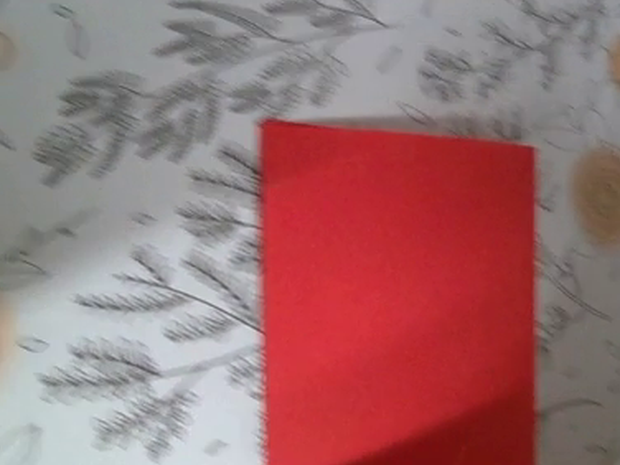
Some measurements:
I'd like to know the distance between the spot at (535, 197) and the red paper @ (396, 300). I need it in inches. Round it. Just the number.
3
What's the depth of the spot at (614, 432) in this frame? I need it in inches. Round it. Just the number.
9
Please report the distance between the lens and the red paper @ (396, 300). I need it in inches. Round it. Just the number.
8
